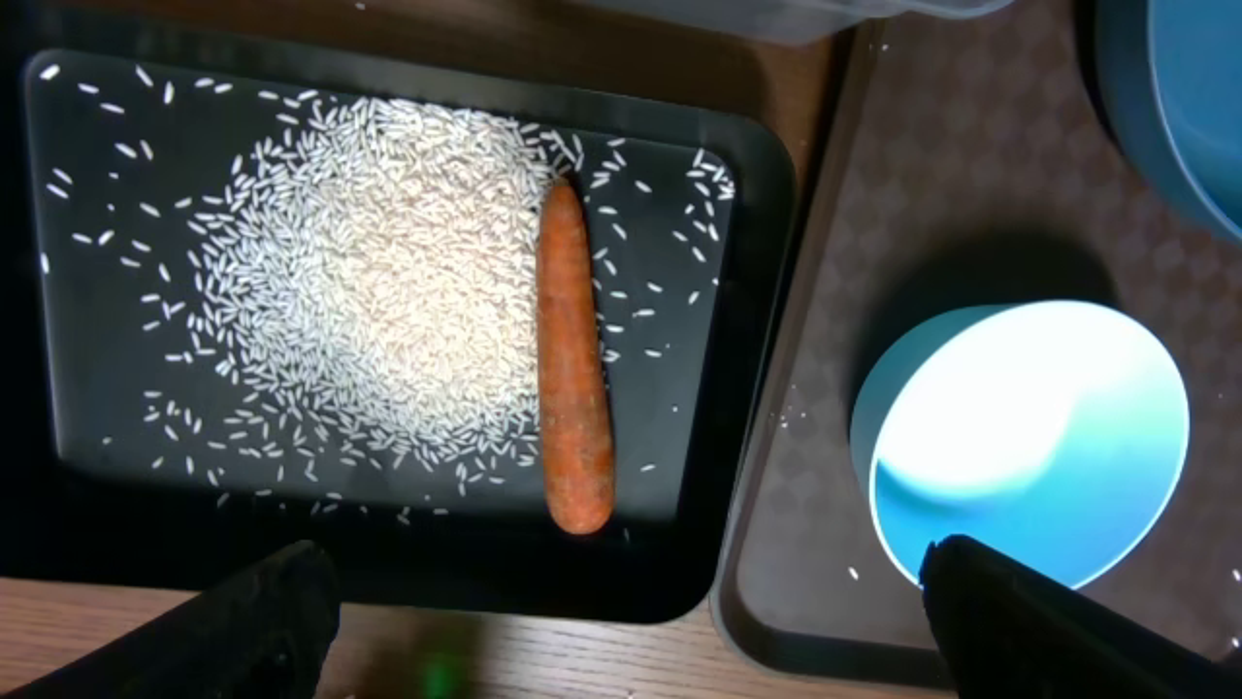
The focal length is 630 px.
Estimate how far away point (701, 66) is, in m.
0.226
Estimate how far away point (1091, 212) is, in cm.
25.0
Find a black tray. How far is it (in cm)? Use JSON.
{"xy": [117, 484], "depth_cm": 24.7}
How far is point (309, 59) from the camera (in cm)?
20.8
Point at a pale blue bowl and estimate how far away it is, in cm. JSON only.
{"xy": [1027, 437], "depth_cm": 26.9}
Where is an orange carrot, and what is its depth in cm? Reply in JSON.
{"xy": [573, 360], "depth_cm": 22.6}
